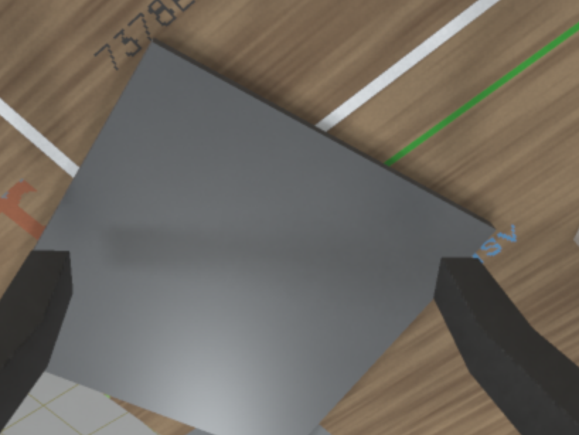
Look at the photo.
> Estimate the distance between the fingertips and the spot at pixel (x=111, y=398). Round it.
0.07 meters
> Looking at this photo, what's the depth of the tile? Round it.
0.16 meters
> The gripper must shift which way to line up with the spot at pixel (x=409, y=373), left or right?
right
